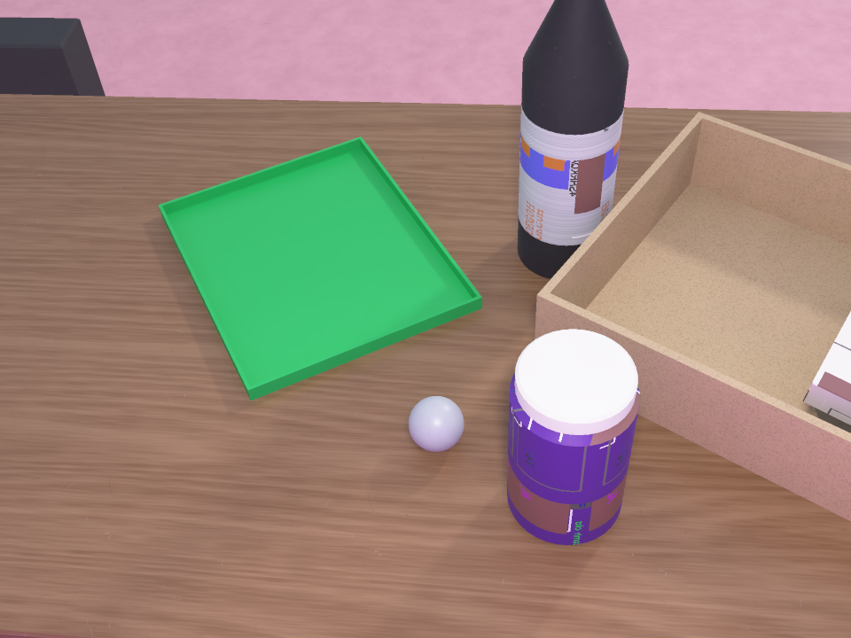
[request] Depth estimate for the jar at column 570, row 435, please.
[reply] around 23.2 inches
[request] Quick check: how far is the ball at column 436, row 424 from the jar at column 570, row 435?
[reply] around 5.5 inches
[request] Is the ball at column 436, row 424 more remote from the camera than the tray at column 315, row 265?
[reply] no
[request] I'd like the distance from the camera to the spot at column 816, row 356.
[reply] around 30.5 inches
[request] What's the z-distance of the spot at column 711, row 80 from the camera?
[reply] around 90.0 inches
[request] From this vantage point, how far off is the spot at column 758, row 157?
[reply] around 33.6 inches
